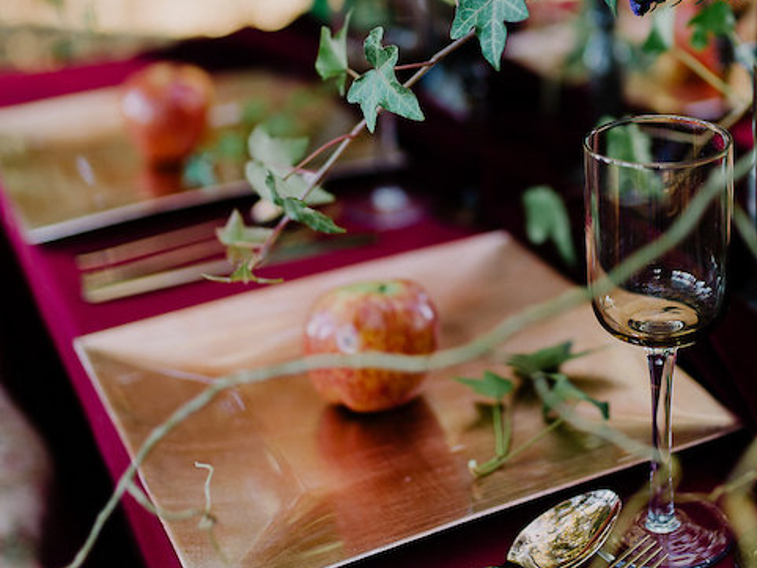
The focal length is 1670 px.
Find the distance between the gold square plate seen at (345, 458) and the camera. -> 78.2 centimeters.
